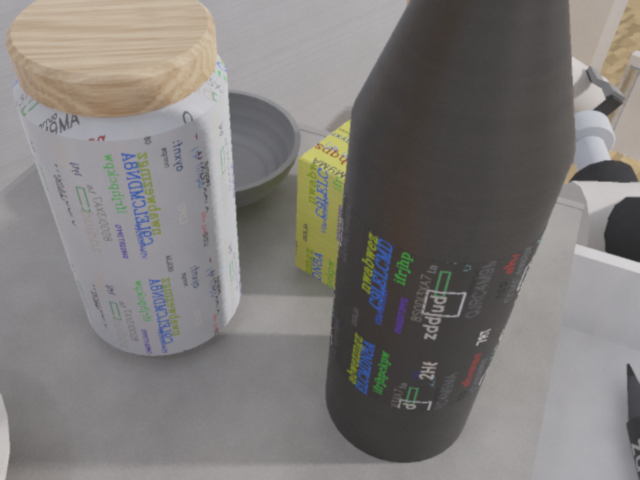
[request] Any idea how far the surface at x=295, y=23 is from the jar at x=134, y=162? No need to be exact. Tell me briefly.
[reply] Around 721 mm.
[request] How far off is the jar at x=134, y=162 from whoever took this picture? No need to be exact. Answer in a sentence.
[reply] The camera is 203 mm from the jar at x=134, y=162.
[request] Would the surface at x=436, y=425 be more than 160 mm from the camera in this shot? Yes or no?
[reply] Yes.
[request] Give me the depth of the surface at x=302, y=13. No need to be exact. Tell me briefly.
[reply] Around 872 mm.
